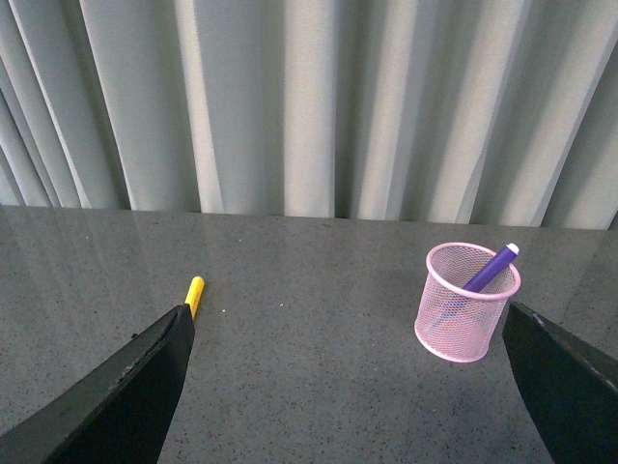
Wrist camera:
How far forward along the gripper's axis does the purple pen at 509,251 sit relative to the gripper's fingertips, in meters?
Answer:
Around 0.245 m.
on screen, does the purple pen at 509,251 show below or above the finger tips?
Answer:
Above.
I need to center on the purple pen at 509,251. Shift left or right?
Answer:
Right.
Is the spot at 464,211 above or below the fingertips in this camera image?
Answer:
Above.
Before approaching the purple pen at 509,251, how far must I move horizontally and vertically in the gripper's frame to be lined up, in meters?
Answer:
0.191 m to the right, 0.133 m down.
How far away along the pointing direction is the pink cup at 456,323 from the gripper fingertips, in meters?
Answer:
Around 0.210 m.
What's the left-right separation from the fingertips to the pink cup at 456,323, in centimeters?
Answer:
13.7 cm to the right.
